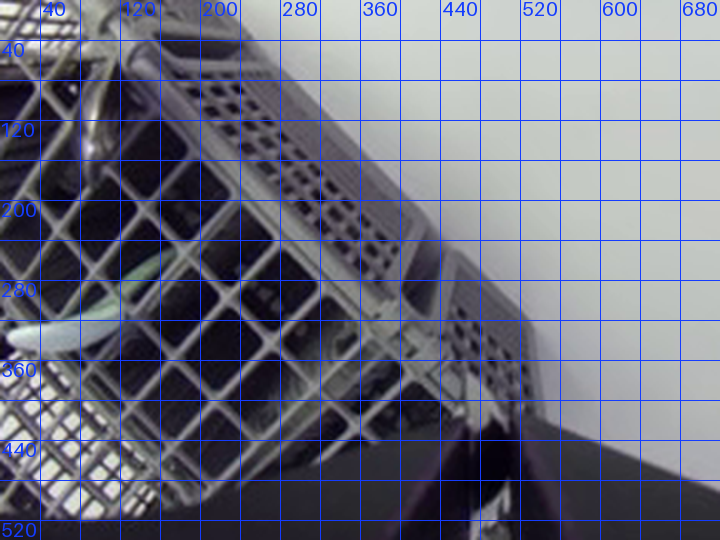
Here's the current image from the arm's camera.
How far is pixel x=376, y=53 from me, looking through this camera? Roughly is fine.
The depth is 255 millimetres.
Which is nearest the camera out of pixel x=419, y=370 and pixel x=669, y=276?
Pixel x=419, y=370.
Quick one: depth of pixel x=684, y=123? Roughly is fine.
Somewhere near 238 millimetres.
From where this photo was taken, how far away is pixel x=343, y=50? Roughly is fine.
Approximately 257 millimetres.
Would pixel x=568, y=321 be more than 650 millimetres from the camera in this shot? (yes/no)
no
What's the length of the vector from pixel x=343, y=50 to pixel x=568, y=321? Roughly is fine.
Somewhere around 140 millimetres.
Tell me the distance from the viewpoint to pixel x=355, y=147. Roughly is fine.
Depth: 264 millimetres.
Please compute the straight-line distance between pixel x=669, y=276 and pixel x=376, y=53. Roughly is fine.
Roughly 145 millimetres in a straight line.
